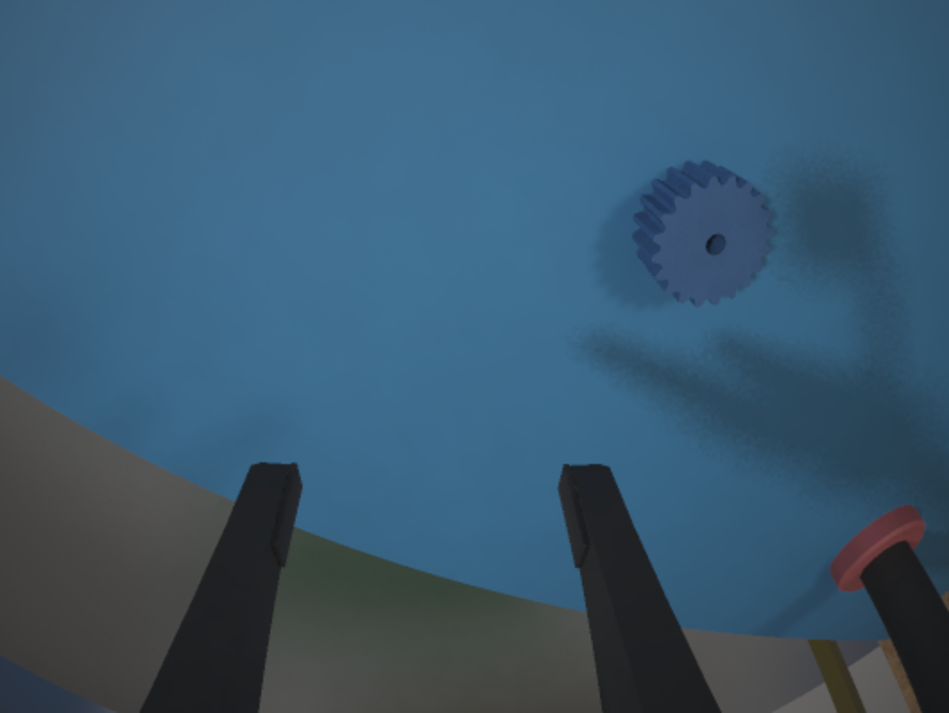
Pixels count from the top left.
Measured against the claw, point (x=581, y=438) lies right.
Measured along the approach axis, the fingertips are short of the gear at pixel (x=692, y=223) by 8.2 centimetres.
In the wrist camera view, aligning the jaws with the gear at pixel (x=692, y=223) takes a move of 8.1 centimetres right and 1.6 centimetres up.
The axial distance from the jaws to point (x=581, y=438) is 10.0 centimetres.
Relative to the jaws and in their own frame, point (x=308, y=244) is 4.1 centimetres left, 0.1 centimetres up and 10.1 centimetres forward.
